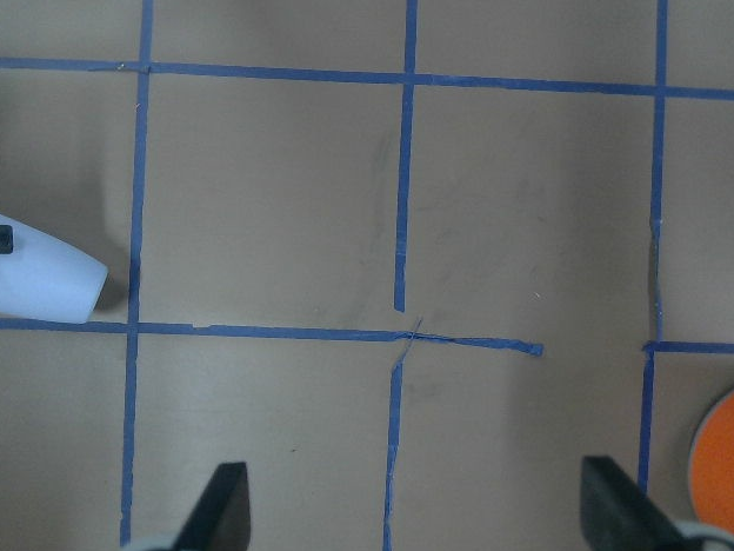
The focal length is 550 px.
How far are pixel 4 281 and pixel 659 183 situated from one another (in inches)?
22.51

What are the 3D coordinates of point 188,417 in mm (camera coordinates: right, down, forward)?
(-164, 131, 504)

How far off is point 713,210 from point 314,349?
0.40m

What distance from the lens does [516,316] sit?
0.51 m

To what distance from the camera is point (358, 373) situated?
19.95 inches

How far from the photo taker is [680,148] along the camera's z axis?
51.0 cm

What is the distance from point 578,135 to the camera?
50.8 centimetres

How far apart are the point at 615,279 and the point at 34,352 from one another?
54.2 centimetres

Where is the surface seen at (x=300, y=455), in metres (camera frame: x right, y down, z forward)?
(-0.062, 0.166, 0.506)

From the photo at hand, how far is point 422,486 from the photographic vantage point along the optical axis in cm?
50.9

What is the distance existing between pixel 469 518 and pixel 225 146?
0.41 metres

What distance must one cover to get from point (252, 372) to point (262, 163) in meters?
0.19

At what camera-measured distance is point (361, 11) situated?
50.2cm

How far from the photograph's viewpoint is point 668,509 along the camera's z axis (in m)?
0.51

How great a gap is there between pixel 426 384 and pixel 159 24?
1.350 ft

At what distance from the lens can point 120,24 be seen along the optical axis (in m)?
0.50

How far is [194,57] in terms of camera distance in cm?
49.9

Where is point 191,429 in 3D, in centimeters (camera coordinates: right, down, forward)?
(-16.2, 14.2, 50.4)
